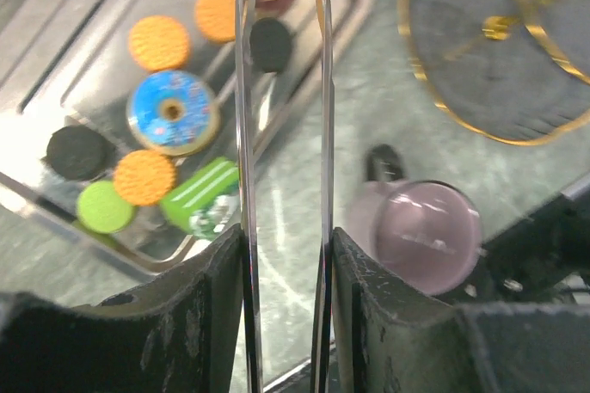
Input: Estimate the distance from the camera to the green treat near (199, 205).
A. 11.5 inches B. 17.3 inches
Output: A
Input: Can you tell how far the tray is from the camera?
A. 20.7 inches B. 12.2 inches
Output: B
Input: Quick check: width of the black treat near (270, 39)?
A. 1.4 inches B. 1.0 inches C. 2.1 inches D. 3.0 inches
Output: A
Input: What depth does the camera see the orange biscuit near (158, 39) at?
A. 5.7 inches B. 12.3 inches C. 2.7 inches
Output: B
